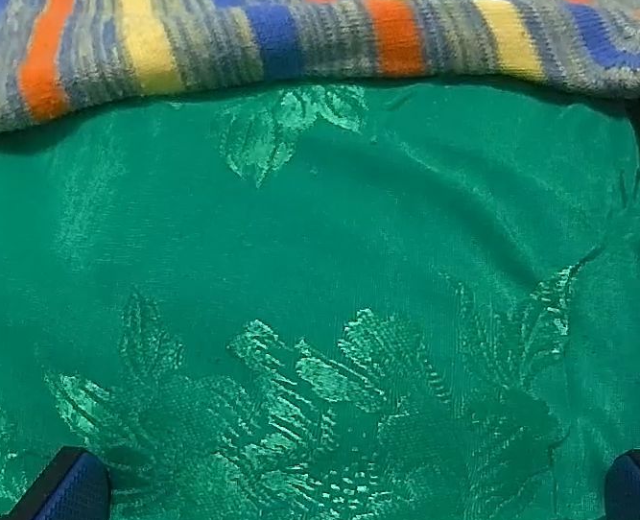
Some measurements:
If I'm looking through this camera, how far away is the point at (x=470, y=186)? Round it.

about 0.12 metres

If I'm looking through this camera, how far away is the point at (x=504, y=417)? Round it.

about 0.09 metres

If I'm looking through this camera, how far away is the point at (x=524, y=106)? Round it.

about 0.14 metres

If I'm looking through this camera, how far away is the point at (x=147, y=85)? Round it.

about 0.14 metres

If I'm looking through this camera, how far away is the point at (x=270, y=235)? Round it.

about 0.12 metres

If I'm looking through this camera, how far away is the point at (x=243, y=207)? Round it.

about 0.12 metres

